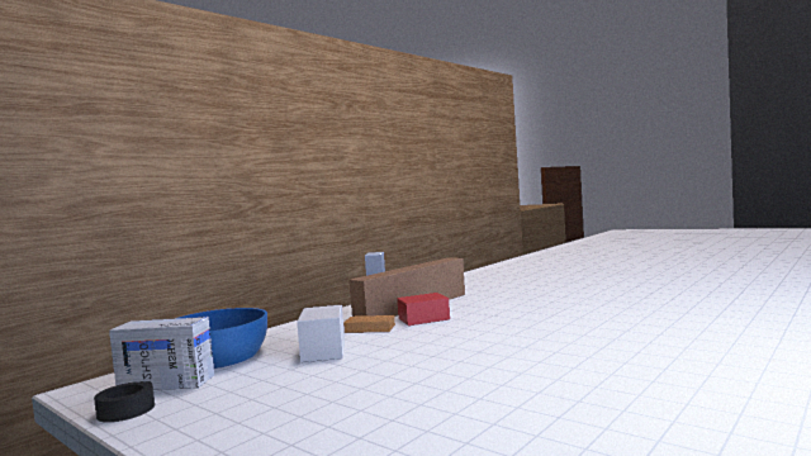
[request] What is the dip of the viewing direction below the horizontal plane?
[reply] 4 deg
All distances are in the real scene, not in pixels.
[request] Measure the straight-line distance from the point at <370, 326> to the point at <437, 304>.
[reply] 0.098 metres
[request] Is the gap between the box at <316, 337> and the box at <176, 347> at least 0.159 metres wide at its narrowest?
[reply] no
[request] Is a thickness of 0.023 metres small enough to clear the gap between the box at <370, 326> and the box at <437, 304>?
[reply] no
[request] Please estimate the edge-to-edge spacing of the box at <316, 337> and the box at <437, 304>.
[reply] 0.096 metres
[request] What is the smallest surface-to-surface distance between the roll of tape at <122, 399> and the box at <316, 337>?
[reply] 0.152 metres
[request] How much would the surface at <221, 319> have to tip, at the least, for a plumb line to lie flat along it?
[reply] 7 deg
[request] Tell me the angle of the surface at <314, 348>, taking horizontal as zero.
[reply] 90 deg
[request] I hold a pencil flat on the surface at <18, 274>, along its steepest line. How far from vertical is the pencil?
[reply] 0 deg
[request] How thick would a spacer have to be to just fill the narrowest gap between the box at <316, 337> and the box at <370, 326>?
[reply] 0.041 metres
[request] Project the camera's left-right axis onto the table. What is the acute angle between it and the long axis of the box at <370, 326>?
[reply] 11 deg
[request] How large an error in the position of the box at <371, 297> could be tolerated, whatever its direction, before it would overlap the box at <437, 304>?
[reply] 0.016 metres
